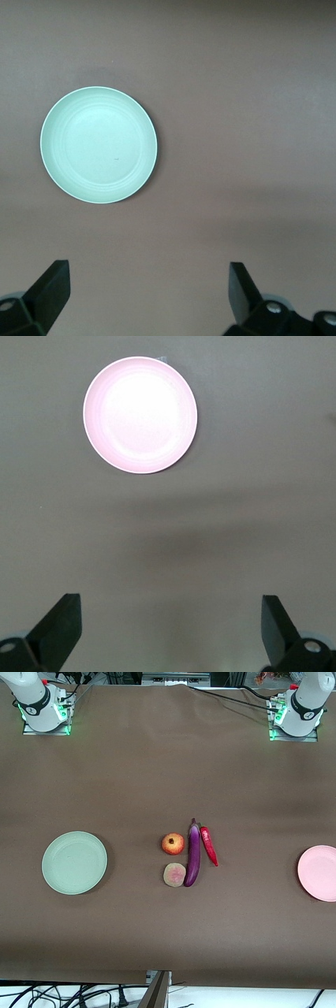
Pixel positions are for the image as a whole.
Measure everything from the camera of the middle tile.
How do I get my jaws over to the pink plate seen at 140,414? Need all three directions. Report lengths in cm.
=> left by 8.1cm / up by 15.5cm / forward by 39.3cm
